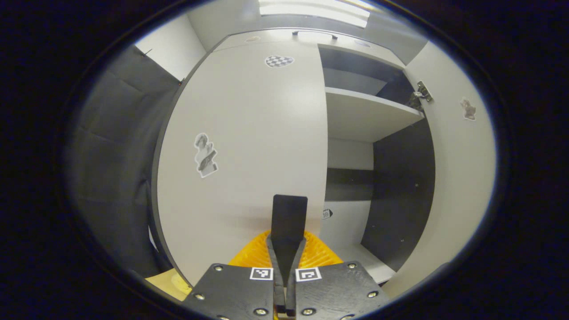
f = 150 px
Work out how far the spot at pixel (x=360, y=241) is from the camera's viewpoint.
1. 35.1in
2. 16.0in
2
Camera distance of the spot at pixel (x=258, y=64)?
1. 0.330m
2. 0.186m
2
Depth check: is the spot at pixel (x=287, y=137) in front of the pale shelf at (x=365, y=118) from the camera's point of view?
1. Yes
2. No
1
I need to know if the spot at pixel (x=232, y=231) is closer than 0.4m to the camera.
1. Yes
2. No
1
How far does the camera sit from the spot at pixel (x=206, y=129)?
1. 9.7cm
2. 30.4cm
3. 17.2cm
3
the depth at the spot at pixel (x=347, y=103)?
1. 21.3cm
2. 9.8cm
1
